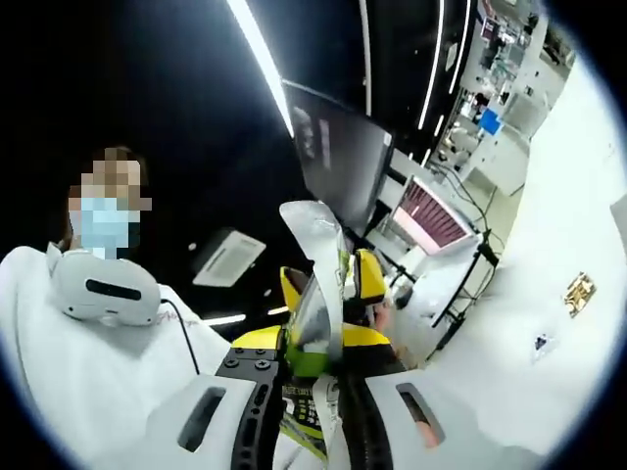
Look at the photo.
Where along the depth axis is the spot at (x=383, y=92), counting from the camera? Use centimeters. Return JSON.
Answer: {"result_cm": 290.8}
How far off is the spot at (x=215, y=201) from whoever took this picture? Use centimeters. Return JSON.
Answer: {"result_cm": 216.0}
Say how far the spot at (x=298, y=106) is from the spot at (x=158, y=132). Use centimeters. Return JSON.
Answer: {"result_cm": 158.3}
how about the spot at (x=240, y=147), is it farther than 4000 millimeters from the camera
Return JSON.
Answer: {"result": false}
